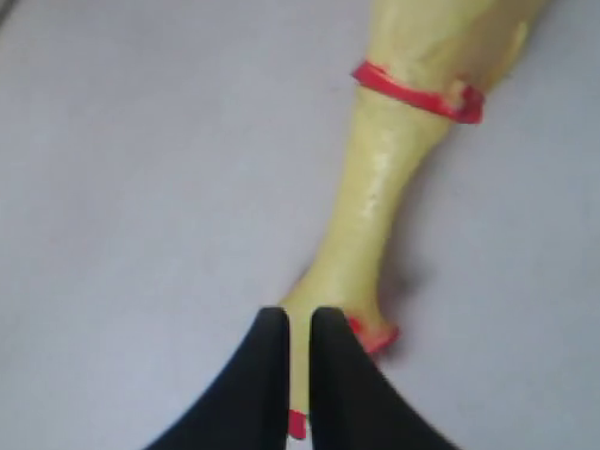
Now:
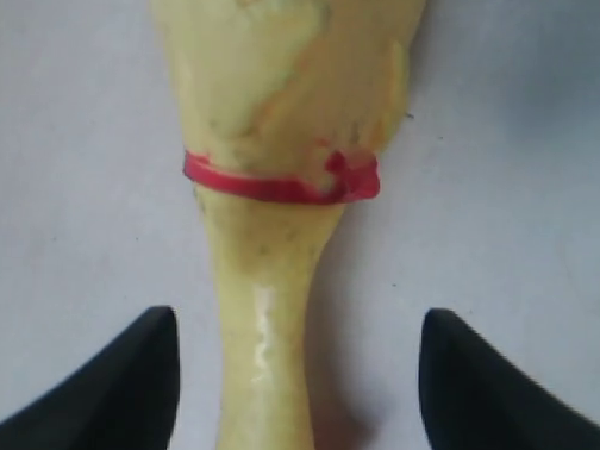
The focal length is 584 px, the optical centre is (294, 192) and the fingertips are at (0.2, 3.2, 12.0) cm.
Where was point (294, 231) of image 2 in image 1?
[421, 132]
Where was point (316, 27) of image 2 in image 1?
[492, 1]
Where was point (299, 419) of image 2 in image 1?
[378, 258]
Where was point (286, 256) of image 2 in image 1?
[409, 147]
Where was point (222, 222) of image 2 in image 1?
[373, 114]
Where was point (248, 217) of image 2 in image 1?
[395, 114]
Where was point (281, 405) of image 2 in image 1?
[371, 244]
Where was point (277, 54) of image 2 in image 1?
[465, 14]
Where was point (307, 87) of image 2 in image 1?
[468, 39]
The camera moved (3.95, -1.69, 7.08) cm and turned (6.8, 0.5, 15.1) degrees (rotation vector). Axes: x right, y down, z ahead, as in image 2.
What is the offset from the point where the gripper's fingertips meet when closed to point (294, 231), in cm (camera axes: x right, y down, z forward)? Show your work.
Match in image 1: (421, 132)
Lens distortion: small
With the camera's turn undone = (421, 132) rotated by (-6.8, -0.5, -15.1) degrees = (404, 171)
Shift in x = 404 - 294 = 110 px
Pixels from centre = 404 - 294 = 110 px
Depth = (focal length * move right - pixels from centre * move ahead) / shift = (584 * 3.95 - 110 * 7.08) / 110 = (2306.8 - 778.8) / 110 = 1528 / 110 = 13.9 cm
Right of the camera = (x - centre x) * depth / focal length = (294 - 294) * 13.9 / 584 = 0.0 cm
Down from the camera = (y - centre y) * depth / focal length = (231 - 192) * 13.9 / 584 = 0.9 cm
From the fingertips = (right, down, depth) - fingertips = (0.0, 0.9, 13.9) - (0.2, 3.2, 12.0) = (-0.2, -2.3, 1.9) cm
Would the fingertips close on that exact spot? no
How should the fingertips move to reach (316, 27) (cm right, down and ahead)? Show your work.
Match in image 1: (492, 1)
Lens distortion: small
With the camera's turn undone = (492, 1) rotated by (-6.8, -0.5, -15.1) degrees = (434, 33)
Shift in x = 434 - 316 = 118 px
Pixels from centre = 434 - 294 = 140 px
Depth = (focal length * move right - pixels from centre * move ahead) / shift = (584 * 3.95 - 140 * 7.08) / 118 = (2306.8 - 991.2) / 118 = 1315.6 / 118 = 11.1 cm
Right of the camera = (x - centre x) * depth / focal length = (316 - 294) * 11.1 / 584 = 0.4 cm
Down from the camera = (y - centre y) * depth / focal length = (27 - 192) * 11.1 / 584 = -3.1 cm
From the fingertips = (right, down, depth) - fingertips = (0.4, -3.1, 11.1) - (0.2, 3.2, 12.0) = (0.2, -6.3, -0.9) cm
Would the fingertips close on that exact spot? no
